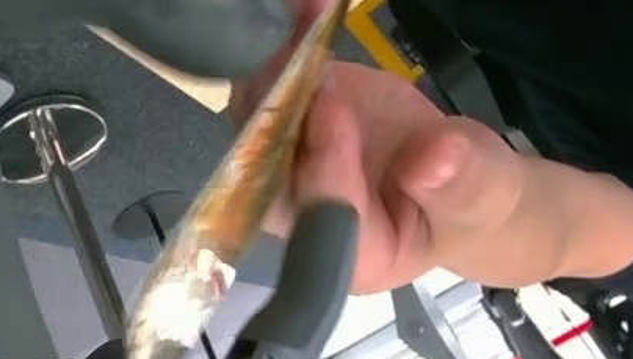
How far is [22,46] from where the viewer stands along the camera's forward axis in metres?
1.457

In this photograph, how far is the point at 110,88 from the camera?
5.647 ft

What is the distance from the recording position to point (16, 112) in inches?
62.91

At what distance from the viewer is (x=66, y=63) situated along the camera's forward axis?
1.568 metres

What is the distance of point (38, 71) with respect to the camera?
1545 mm

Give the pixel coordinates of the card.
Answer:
(237,176)
